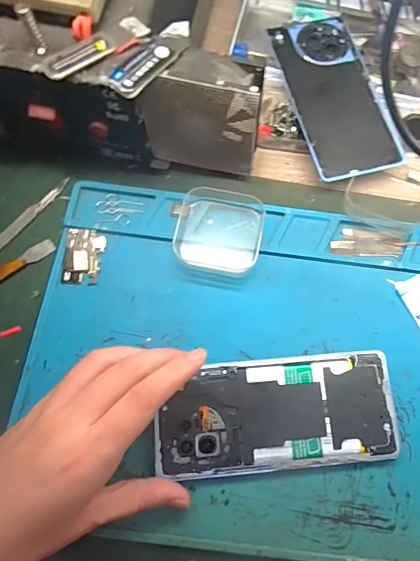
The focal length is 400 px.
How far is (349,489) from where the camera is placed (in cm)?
24.3

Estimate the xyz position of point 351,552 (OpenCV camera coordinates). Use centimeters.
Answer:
(9.1, 17.5, 22.8)

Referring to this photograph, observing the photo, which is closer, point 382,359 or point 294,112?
point 382,359

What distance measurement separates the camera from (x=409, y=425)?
0.253 metres

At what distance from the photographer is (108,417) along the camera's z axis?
0.215 m

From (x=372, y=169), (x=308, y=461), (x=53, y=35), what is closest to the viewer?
(x=308, y=461)

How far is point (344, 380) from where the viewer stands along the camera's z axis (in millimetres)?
261

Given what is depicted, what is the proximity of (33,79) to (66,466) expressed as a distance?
0.235 meters

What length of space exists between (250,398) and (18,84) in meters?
0.254

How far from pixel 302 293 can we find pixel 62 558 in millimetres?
232

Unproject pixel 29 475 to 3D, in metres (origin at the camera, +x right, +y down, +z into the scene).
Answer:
(-0.090, 0.100, 0.204)

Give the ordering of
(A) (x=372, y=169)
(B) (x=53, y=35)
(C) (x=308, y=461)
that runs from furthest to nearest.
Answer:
(A) (x=372, y=169)
(B) (x=53, y=35)
(C) (x=308, y=461)

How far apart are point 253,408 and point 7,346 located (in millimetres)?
182

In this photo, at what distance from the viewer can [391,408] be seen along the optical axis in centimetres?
25.3

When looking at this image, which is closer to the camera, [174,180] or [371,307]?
[371,307]

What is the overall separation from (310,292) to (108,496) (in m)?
0.192

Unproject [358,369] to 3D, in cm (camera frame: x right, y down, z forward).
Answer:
(10.6, 6.4, 26.4)

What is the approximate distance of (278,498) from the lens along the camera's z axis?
0.244 meters

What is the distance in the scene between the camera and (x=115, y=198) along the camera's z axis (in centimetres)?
33.6

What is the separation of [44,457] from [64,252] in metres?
0.160

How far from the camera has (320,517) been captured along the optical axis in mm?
238

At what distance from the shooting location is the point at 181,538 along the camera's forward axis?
242 mm

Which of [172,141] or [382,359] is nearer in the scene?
[382,359]
